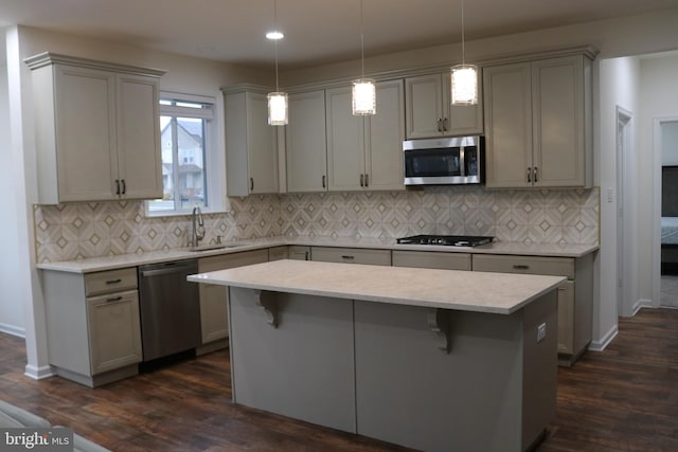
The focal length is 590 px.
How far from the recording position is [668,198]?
9555 mm

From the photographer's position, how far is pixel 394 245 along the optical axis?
514 cm

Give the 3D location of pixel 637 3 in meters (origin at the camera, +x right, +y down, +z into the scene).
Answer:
(2.14, -1.59, 4.23)

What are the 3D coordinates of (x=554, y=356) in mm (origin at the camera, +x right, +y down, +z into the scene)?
(1156, 699, 3166)

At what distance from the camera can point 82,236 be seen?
4.72m

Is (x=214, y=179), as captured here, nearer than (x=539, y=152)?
No

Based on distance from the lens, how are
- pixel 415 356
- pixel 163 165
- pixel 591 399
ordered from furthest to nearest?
pixel 163 165 → pixel 591 399 → pixel 415 356

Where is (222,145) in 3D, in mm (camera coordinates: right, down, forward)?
(-1154, -801, 5875)

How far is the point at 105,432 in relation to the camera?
11.3ft

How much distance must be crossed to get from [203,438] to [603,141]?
12.3 feet

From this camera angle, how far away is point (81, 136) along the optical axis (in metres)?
4.38

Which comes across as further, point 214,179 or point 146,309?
point 214,179

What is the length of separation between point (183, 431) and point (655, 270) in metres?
5.14

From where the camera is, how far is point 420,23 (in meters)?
4.63

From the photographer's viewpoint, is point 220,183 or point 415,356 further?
point 220,183

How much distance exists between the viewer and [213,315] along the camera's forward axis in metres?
5.04

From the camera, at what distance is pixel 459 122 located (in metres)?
4.98

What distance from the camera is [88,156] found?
443 centimetres

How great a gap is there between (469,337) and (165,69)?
3.85m

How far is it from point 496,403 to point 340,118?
3534 mm

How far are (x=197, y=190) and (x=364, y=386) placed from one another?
10.7 feet

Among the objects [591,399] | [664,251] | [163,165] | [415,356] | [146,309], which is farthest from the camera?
[664,251]

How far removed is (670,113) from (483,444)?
4731 millimetres
